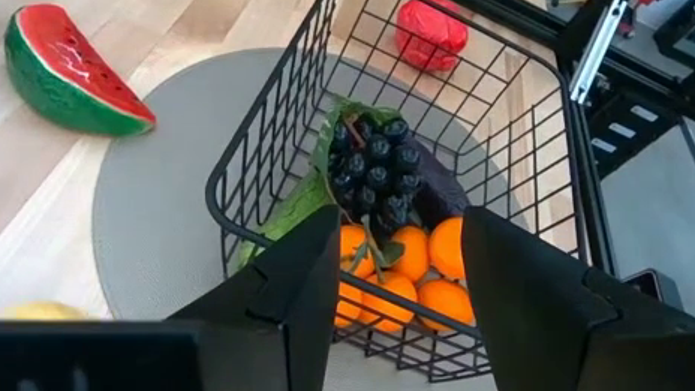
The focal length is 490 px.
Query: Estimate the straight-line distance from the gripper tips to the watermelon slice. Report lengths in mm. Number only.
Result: 328
